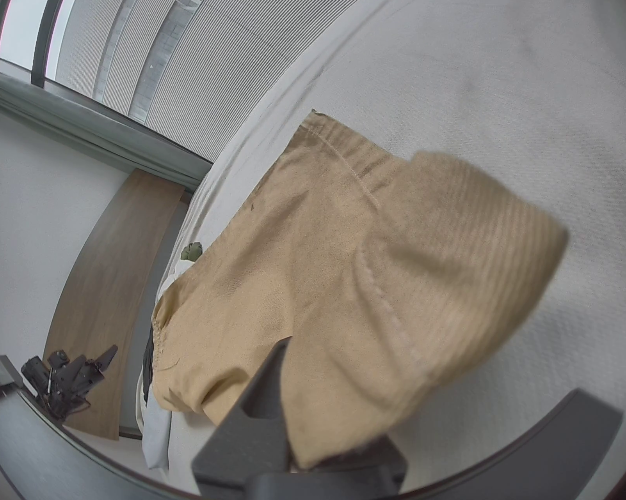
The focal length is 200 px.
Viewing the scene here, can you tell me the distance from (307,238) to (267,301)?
0.05 meters

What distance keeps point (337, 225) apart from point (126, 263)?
1163 millimetres

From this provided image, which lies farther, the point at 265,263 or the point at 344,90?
the point at 344,90

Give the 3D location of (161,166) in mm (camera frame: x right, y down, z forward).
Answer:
(-968, -522, 1019)

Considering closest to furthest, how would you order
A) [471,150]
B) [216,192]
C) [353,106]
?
[471,150] → [353,106] → [216,192]

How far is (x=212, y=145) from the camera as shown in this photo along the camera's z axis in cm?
109.4

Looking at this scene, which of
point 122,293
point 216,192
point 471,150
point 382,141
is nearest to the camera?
point 471,150

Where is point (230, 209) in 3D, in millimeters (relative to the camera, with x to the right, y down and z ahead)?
(-164, -79, 374)

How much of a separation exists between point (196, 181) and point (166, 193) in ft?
0.72

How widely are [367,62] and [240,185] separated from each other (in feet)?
1.01

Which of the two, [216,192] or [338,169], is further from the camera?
[216,192]

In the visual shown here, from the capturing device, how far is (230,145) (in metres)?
0.88

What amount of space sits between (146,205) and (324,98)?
1.26m

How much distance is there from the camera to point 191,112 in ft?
2.96

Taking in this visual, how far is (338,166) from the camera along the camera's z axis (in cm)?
13.4

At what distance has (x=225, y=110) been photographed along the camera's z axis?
932 mm

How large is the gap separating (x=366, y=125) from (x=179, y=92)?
127.5 cm

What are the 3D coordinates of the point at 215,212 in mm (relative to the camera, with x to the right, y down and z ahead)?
(-249, -93, 473)

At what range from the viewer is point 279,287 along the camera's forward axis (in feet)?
0.45

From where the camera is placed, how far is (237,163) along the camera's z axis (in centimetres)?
47.6

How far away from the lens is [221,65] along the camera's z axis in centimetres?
72.8

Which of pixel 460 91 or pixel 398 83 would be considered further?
pixel 398 83

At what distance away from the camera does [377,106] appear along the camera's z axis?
152mm
